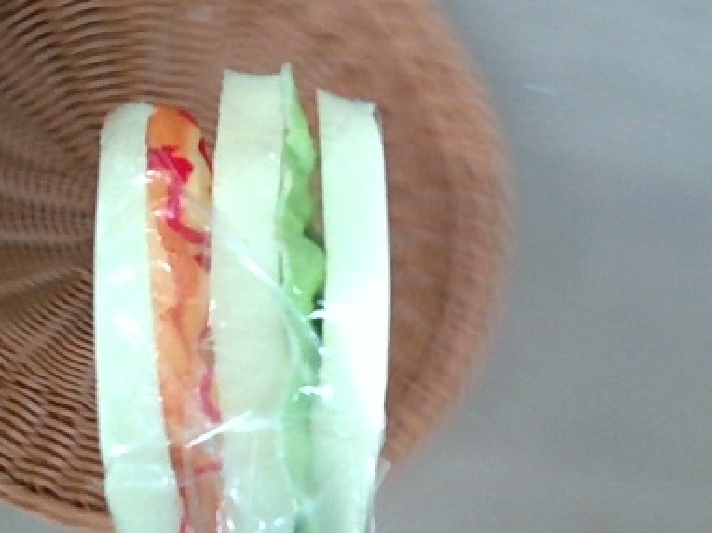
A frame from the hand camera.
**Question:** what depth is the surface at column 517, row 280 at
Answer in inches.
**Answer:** The surface at column 517, row 280 sits about 13.7in away.

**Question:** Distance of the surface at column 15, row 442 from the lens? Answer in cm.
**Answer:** Somewhere near 34.1cm.

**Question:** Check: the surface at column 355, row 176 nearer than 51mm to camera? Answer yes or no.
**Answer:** no

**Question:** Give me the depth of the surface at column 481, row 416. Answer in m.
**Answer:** The depth is 0.377m.

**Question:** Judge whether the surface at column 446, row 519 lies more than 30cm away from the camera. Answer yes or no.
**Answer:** yes

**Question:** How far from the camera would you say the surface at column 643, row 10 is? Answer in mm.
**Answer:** Depth: 302mm.

